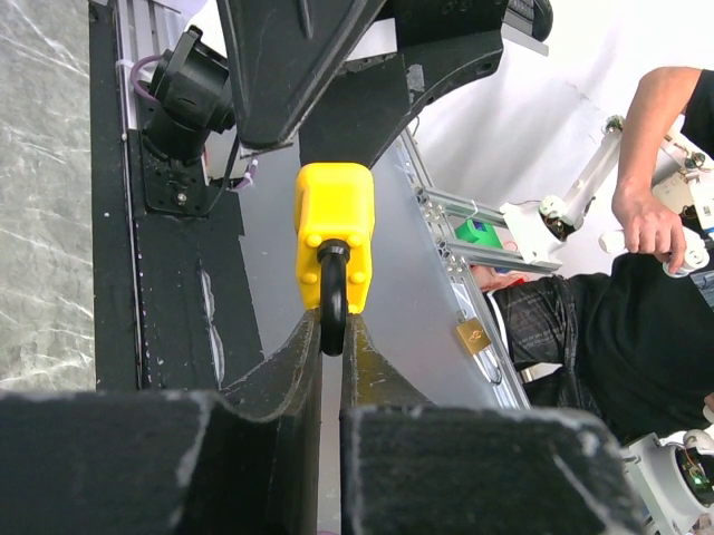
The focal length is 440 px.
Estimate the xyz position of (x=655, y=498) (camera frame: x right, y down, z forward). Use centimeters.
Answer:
(49.8, 38.0, 71.8)

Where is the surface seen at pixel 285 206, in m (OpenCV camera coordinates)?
(-0.096, -0.087, 0.596)

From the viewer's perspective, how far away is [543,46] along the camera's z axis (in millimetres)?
831

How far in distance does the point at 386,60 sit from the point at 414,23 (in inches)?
0.76

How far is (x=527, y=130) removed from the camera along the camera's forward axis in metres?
1.393

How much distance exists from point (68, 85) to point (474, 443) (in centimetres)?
60.5

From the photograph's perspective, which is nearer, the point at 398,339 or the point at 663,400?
the point at 398,339

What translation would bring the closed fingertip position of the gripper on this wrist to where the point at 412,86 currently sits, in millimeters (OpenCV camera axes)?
(32, -102, 51)

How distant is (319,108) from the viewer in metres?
0.203

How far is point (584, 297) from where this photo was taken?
923 millimetres

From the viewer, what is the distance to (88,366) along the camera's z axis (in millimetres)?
360

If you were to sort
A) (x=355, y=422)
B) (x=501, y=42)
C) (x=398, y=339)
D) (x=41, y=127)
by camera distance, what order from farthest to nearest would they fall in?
1. (x=398, y=339)
2. (x=41, y=127)
3. (x=501, y=42)
4. (x=355, y=422)

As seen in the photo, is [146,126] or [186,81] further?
[146,126]

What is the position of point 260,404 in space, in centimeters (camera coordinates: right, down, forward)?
(-1.6, 2.2, 7.2)

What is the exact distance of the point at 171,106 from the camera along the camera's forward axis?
1.424 ft

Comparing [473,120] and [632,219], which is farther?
[473,120]

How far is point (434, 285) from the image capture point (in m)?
0.718

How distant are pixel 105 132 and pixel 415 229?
48.9cm

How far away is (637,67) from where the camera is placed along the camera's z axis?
1220 millimetres

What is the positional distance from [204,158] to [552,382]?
32.50 inches

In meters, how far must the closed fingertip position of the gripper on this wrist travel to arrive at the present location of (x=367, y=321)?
0.436

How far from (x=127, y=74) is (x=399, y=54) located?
1.593ft

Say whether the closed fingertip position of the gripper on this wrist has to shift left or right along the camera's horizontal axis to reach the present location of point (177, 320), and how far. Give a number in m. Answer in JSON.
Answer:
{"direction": "left", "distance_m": 0.167}

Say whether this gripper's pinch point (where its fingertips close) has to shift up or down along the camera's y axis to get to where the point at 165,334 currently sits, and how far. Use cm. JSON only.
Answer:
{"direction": "down", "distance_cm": 4.3}

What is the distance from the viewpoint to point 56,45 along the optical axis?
1.658 feet

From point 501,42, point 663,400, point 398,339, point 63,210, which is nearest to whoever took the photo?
point 501,42

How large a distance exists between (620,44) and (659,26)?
0.089 m
